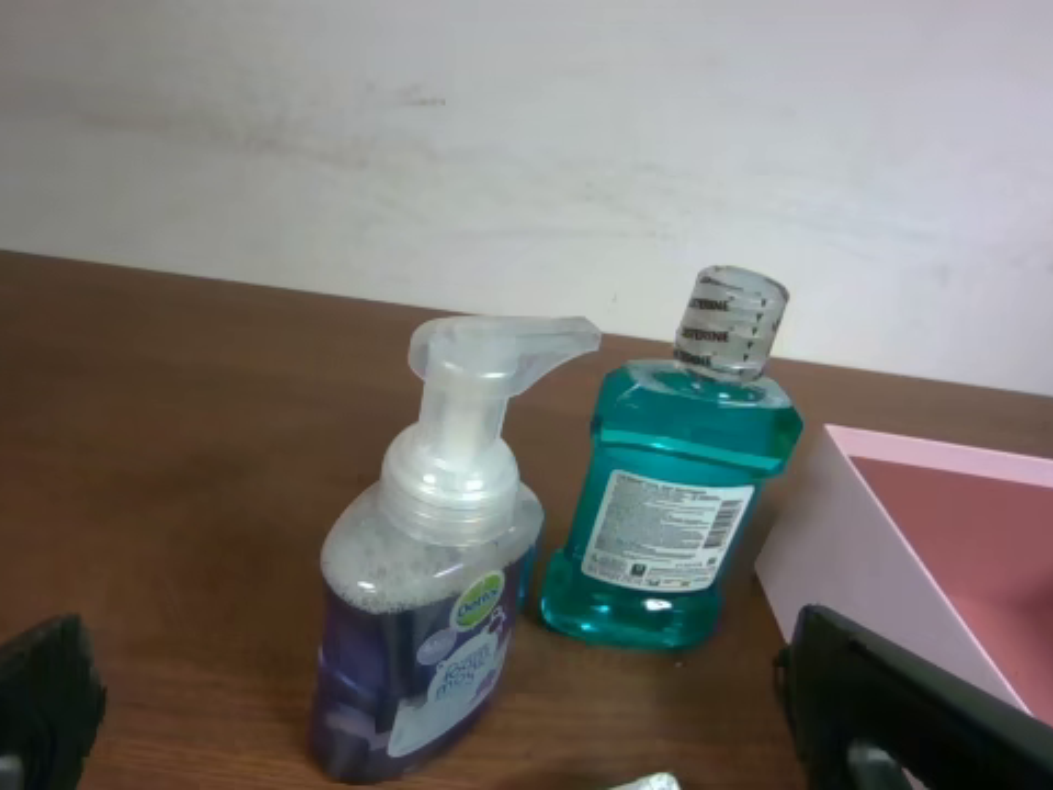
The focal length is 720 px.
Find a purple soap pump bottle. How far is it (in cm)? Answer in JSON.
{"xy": [433, 582], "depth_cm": 20.6}
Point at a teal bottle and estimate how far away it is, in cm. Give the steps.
Pixel: (663, 481)
Endpoints: (591, 433), (763, 484)
Span in pixels = sqrt((763 - 591)^2 + (484 - 433)^2) = 179 px
True span: about 6.9 cm
Distance = focal length * true span / span in pixels = 720 * 6.9 / 179 = 27.8 cm
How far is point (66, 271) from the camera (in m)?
0.598
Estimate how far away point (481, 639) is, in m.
0.235
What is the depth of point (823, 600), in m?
0.315
